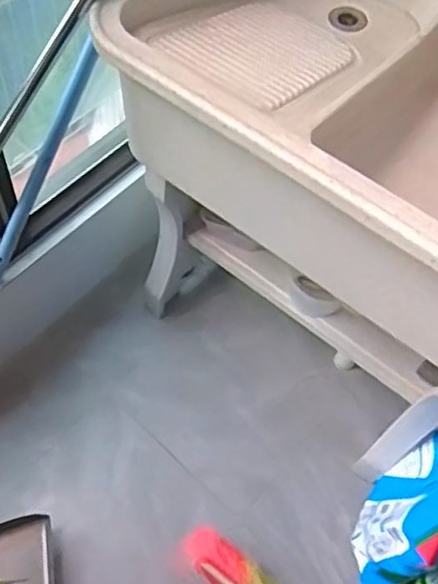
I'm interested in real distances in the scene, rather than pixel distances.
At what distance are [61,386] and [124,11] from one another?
82.5 cm

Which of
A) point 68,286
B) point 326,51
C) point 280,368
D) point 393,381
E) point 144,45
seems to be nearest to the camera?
point 144,45

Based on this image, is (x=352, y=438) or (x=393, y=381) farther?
(x=352, y=438)

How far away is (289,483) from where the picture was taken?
1.355 metres

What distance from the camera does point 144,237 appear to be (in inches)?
60.25

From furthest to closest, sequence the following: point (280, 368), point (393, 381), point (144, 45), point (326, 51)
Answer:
point (280, 368) > point (393, 381) > point (326, 51) > point (144, 45)

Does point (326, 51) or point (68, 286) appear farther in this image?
point (68, 286)

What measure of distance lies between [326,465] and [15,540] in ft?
2.243

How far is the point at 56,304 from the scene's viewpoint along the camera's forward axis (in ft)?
4.447

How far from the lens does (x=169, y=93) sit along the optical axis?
80.7cm

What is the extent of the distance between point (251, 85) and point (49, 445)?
879 mm

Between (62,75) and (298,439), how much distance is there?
3.035ft

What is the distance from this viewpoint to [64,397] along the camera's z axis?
1375 mm

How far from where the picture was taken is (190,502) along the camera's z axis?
4.234 feet

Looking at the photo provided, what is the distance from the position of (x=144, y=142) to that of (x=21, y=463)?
29.77 inches

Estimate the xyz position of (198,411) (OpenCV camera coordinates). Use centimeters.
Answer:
(-5.1, 27.7, 141.2)

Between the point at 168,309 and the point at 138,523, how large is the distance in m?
0.517

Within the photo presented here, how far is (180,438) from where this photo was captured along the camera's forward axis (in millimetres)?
1369

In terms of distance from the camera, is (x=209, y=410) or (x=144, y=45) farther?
(x=209, y=410)

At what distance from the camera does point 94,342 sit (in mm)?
1460

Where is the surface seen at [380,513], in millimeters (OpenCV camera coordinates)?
(302, 425, 1207)

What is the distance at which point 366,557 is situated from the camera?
123.7cm

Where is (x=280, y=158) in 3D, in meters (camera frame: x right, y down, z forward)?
(0.071, -0.161, 0.771)
